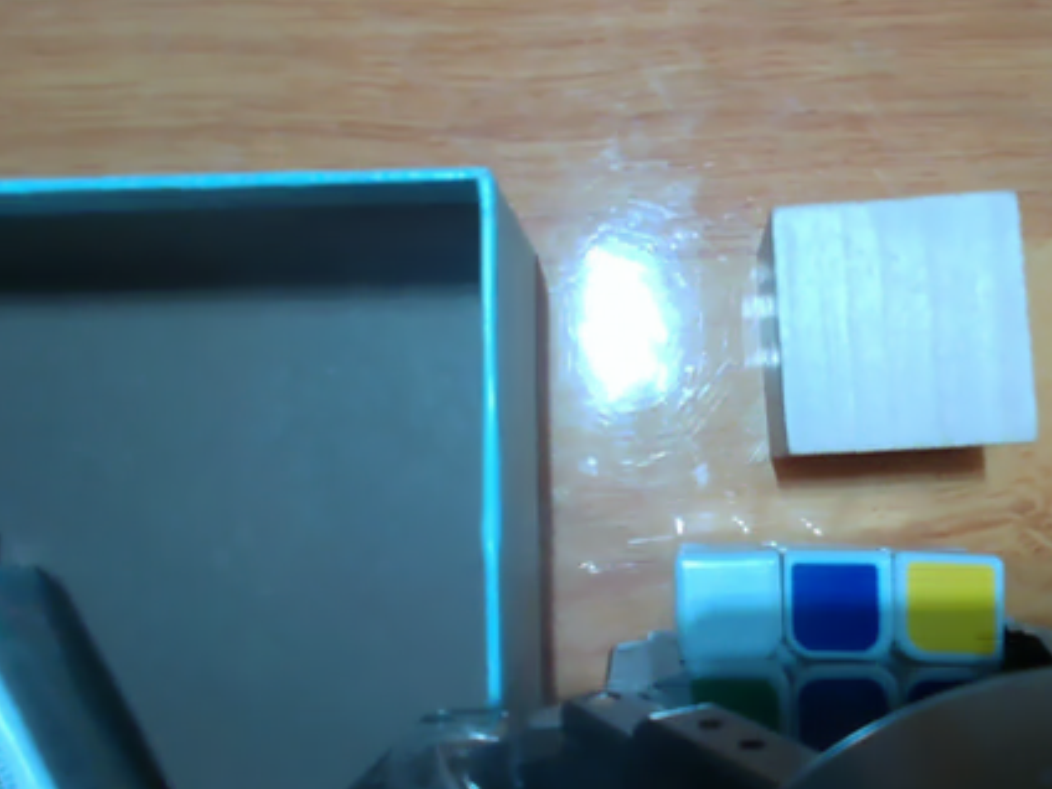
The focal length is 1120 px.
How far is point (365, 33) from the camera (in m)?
0.28
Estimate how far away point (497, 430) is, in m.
0.20
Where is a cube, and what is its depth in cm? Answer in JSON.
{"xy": [896, 331], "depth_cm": 22.1}
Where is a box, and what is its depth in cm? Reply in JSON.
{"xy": [184, 375], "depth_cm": 27.1}
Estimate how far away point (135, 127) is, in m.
0.28
